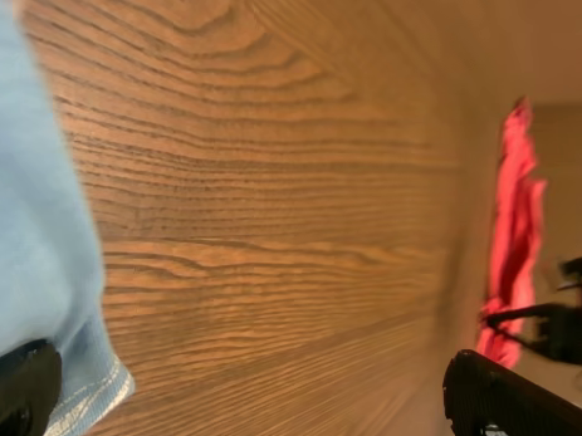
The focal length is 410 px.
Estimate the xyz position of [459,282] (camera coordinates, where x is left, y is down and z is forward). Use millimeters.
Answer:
(-254, 97, 642)

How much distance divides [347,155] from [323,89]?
0.188ft

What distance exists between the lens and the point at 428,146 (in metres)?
0.47

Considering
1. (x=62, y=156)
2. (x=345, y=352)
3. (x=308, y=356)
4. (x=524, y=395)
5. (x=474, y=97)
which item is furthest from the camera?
(x=474, y=97)

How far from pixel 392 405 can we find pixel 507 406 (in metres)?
0.42

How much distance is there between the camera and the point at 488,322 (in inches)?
21.36

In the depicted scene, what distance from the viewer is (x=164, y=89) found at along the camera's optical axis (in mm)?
176

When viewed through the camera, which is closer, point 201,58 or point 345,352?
point 201,58

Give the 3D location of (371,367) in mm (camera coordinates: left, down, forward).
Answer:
(-76, 144, 398)

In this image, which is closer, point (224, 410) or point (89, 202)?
point (89, 202)

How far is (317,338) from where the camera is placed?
0.31 metres

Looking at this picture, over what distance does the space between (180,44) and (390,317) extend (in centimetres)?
33.6

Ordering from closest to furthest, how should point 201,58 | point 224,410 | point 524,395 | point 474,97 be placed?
point 524,395 < point 201,58 < point 224,410 < point 474,97

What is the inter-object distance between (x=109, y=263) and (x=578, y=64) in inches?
37.90

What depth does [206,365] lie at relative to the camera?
0.21 meters

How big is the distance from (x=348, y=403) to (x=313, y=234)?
0.17 metres

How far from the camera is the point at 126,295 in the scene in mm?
169

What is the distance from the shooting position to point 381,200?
14.92 inches

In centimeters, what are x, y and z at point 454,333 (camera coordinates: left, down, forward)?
(-25.0, 17.8, 65.0)

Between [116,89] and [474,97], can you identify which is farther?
[474,97]

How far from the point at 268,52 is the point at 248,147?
0.06 meters

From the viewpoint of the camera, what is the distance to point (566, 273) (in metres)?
0.53

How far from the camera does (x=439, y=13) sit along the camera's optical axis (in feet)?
1.52
